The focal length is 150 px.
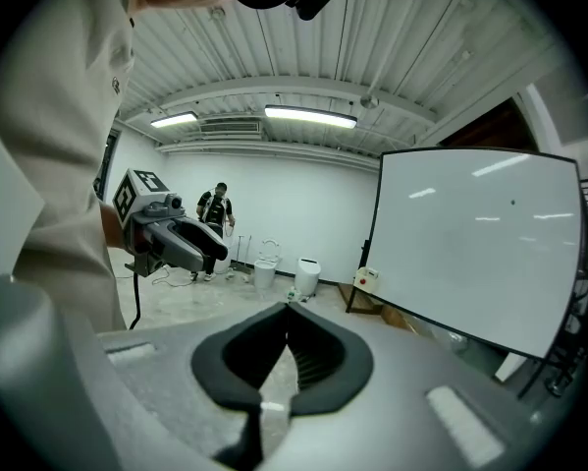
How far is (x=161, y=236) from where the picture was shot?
0.154 meters

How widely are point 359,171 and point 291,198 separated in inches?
62.81

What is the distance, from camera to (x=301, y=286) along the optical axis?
7.839 feet

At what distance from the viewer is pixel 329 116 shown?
1490mm

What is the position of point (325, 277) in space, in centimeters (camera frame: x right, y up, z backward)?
(66.2, -89.1, -304.4)

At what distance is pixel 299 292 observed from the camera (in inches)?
92.66

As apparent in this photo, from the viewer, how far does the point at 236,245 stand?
10.069ft

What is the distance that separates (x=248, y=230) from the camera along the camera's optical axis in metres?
3.055

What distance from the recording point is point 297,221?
300.1 centimetres

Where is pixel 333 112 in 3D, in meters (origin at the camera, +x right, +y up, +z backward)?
(0.500, 1.504, -1.465)

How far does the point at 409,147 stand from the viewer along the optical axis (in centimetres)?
185.4

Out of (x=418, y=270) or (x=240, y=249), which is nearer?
(x=418, y=270)

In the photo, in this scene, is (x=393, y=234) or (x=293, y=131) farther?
(x=293, y=131)

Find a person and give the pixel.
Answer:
(214, 214)

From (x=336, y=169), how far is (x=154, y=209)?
324.3 cm

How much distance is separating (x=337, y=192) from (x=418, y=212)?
2.428 m

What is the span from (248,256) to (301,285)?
1.354m

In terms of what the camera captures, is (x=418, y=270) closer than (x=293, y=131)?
Yes
